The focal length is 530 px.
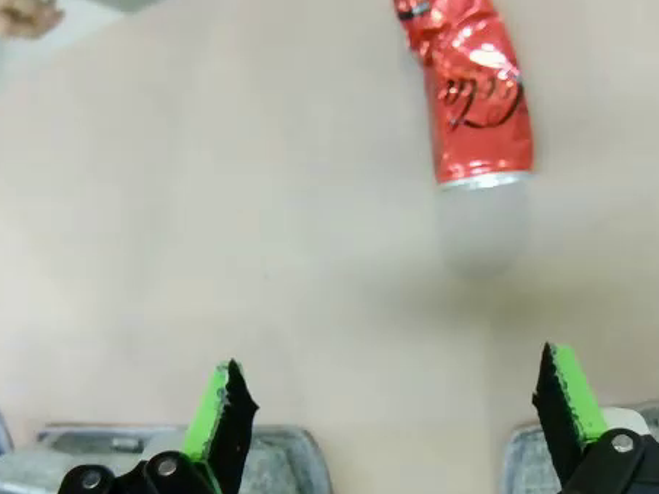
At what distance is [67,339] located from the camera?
48.0 cm

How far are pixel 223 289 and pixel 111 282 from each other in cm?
12.4

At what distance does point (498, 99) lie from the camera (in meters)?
0.249

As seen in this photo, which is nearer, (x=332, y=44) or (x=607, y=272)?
(x=607, y=272)

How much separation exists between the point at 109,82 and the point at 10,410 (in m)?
0.435

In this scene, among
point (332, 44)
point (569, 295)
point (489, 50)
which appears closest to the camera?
point (489, 50)

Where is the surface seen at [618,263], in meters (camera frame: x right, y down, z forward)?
(0.164, 0.010, 0.270)

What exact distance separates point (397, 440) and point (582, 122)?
0.782 ft

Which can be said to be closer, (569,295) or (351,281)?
(569,295)

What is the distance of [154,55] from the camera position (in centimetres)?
38.2

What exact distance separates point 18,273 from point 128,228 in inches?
7.70

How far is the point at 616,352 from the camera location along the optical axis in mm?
277

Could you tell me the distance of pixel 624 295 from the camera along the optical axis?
0.271 metres

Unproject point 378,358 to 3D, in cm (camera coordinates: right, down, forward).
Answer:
(3.2, 7.3, 34.2)

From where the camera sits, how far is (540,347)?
0.972 feet

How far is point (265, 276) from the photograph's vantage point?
0.368 m

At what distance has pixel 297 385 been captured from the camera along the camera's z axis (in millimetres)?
372

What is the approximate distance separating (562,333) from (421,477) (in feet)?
0.470

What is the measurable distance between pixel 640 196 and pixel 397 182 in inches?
5.71

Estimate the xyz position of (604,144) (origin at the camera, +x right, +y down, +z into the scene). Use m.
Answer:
(0.153, -0.058, 0.264)

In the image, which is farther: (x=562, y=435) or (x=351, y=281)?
(x=351, y=281)

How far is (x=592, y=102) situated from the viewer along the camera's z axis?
0.863ft

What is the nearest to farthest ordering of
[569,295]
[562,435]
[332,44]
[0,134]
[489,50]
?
[562,435] < [489,50] < [569,295] < [332,44] < [0,134]
